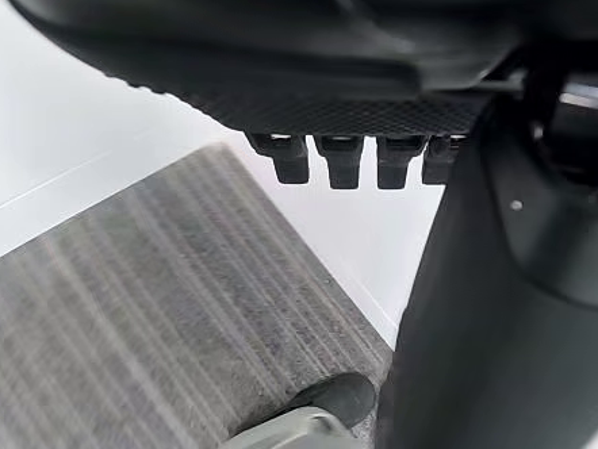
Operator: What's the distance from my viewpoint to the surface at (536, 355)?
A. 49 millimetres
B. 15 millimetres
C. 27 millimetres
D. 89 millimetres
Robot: A. 49 millimetres
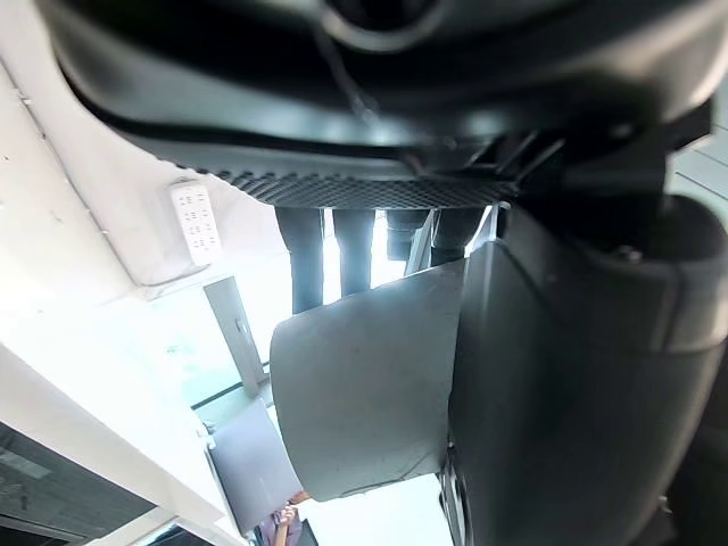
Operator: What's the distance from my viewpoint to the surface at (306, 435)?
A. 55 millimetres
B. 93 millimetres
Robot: B. 93 millimetres
